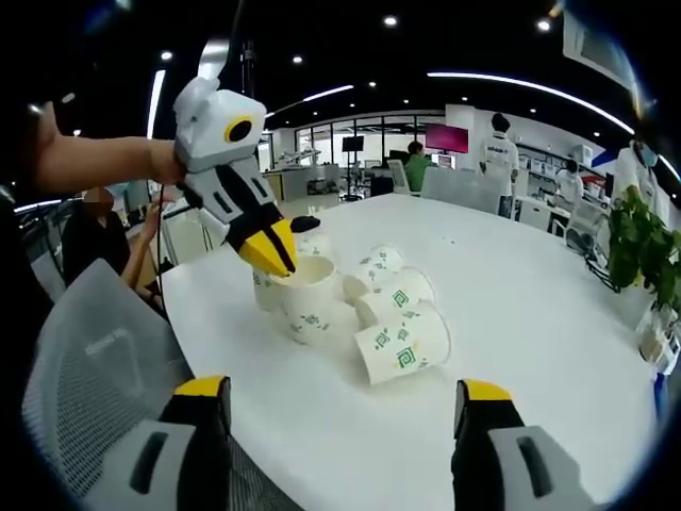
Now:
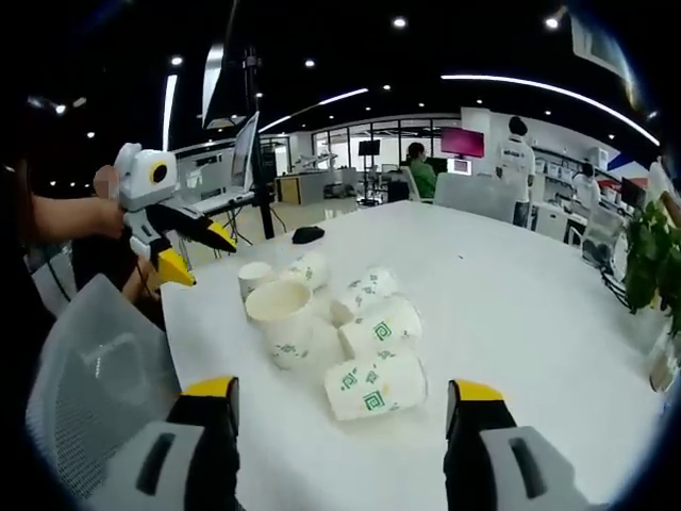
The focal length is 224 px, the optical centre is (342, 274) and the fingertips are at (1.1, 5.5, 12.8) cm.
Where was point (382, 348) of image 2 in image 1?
[406, 311]
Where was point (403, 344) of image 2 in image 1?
[423, 306]
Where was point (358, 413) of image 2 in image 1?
[390, 372]
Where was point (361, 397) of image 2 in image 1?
[394, 354]
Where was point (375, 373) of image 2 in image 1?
[405, 330]
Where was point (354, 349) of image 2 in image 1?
[376, 316]
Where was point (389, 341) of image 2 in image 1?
[408, 306]
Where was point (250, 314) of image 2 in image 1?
[281, 281]
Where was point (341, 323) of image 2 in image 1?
[353, 298]
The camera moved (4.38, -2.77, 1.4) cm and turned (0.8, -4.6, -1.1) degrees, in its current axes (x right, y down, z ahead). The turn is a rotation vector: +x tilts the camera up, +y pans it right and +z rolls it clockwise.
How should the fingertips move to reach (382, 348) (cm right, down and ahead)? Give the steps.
In image 1: (406, 311)
Lens distortion: small
Without the rotation = (406, 311) rotated by (-0.8, 4.6, 1.1) degrees = (425, 317)
Shift in x = 425 - 382 = 43 px
Pixels from centre = 425 - 342 = 83 px
Depth = (focal length · move right - pixels from centre · move ahead) / shift = (224 · 4.38 - 83 · 1.4) / 43 = (981.12 - 116.2) / 43 = 864.92 / 43 = 20.1 cm
Right of the camera ≈ 3.9 cm
Down from the camera ≈ 7.0 cm
Offset = (right, down, depth) - fingertips = (3.9, 7.0, 20.1) - (1.1, 5.5, 12.8) = (2.8, 1.5, 7.3) cm
Between the fingers? no
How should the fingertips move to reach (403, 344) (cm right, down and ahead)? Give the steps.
In image 1: (423, 306)
Lens distortion: small
Without the rotation = (423, 306) rotated by (-0.8, 4.6, 1.1) degrees = (444, 312)
Shift in x = 444 - 403 = 41 px
Pixels from centre = 444 - 342 = 102 px
Depth = (focal length · move right - pixels from centre · move ahead) / shift = (224 · 4.38 - 102 · 1.4) / 41 = (981.12 - 142.8) / 41 = 838.32 / 41 = 20.4 cm
Right of the camera ≈ 6.0 cm
Down from the camera ≈ 6.7 cm
Offset = (right, down, depth) - fingertips = (6.0, 6.7, 20.4) - (1.1, 5.5, 12.8) = (4.9, 1.2, 7.6) cm
Between the fingers? no
